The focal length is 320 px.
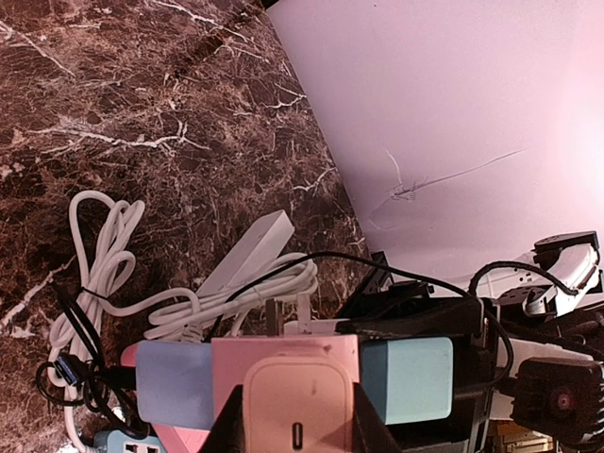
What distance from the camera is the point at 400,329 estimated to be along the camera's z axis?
5.49 inches

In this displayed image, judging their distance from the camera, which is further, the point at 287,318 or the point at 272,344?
the point at 287,318

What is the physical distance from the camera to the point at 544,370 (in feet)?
0.35

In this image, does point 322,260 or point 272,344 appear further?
point 322,260

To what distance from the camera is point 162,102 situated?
35.3cm

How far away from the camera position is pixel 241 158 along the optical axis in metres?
0.45

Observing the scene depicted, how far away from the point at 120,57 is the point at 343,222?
49.4cm

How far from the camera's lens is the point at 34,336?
184 mm

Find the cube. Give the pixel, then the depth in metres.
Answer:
[229,363], 0.114 metres

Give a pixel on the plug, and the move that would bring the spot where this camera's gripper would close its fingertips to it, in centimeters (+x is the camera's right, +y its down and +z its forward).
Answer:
[301,402], offset (-0.1, -0.9, -1.6)

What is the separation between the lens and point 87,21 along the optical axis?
27.6 cm

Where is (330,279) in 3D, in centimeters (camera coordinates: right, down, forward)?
(6.3, 8.9, 54.9)

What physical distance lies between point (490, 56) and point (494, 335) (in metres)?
0.64

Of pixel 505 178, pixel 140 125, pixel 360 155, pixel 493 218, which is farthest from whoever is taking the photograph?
pixel 360 155

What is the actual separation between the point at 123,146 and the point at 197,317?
0.627 ft

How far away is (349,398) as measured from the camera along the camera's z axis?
7.6cm

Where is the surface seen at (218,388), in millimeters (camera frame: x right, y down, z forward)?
(-29, 62, 113)

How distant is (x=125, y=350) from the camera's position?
226mm

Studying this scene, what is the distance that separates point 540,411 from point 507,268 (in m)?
0.38
